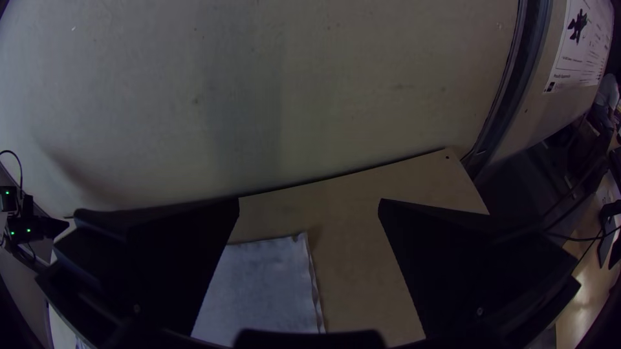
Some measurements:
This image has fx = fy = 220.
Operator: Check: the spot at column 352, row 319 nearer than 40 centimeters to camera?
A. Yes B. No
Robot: A.
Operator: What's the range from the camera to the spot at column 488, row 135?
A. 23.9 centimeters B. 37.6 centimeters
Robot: B.
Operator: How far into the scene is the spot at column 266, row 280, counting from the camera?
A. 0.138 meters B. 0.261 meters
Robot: B.
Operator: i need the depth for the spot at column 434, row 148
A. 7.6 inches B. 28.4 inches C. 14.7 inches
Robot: C.
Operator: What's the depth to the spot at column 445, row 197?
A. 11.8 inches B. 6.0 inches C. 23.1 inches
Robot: A.
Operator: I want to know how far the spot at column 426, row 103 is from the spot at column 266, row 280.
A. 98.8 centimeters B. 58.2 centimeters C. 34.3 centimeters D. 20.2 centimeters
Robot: C.
